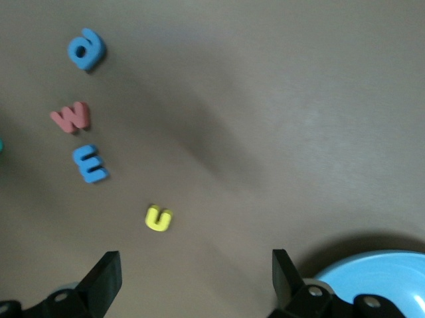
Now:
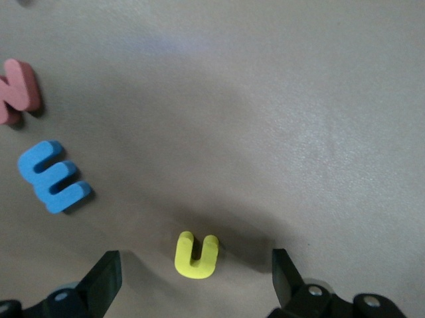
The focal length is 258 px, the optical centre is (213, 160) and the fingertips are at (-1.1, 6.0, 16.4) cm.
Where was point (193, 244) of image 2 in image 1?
[157, 212]
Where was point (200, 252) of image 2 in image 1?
[160, 217]
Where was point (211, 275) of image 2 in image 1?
[165, 230]
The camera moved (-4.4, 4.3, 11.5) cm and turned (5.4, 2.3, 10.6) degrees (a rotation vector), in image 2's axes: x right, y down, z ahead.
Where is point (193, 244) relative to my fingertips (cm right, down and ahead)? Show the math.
Same point in image 1: (157, 212)
Lens distortion: small
With the camera's turn undone = (157, 212) rotated by (-5.4, -2.3, -10.6) degrees = (158, 249)
Parallax in x = 158 - 193 = -35 px
Pixels from centre = 158 - 213 = -55 px
Depth = (focal length · move right - pixels from centre · move ahead) / parallax = (258 · (-4.4) - (-55) · 11.5) / (-35) = (-1135.2 - (-632.5)) / (-35) = -502.7 / (-35) = 14.4 cm
Right of the camera = (x - centre x) · depth / focal length = (193 - 213) · 14.4 / 258 = -1.1 cm
Down from the camera = (y - centre y) · depth / focal length = (244 - 160) · 14.4 / 258 = 4.7 cm
From the fingertips = (right, down, depth) - fingertips = (-1.1, 4.7, 14.4) - (-1.1, 6.0, 16.4) = (0.0, -1.3, -2.0) cm
Is that point where the fingertips would close? maybe
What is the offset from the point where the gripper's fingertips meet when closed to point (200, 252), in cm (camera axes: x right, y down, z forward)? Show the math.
Same point in image 1: (160, 217)
Lens distortion: small
With the camera's turn undone = (160, 217) rotated by (-5.4, -2.3, -10.6) degrees = (162, 254)
Parallax in x = 162 - 200 = -38 px
Pixels from centre = 162 - 213 = -51 px
Depth = (focal length · move right - pixels from centre · move ahead) / parallax = (258 · (-4.4) - (-51) · 11.5) / (-38) = (-1135.2 - (-586.5)) / (-38) = -548.7 / (-38) = 14.4 cm
Right of the camera = (x - centre x) · depth / focal length = (200 - 213) · 14.4 / 258 = -0.7 cm
Down from the camera = (y - centre y) · depth / focal length = (252 - 160) · 14.4 / 258 = 5.1 cm
From the fingertips = (right, down, depth) - fingertips = (-0.7, 5.1, 14.4) - (-1.1, 6.0, 16.4) = (0.4, -0.9, -2.0) cm
Is that point where the fingertips would close? yes
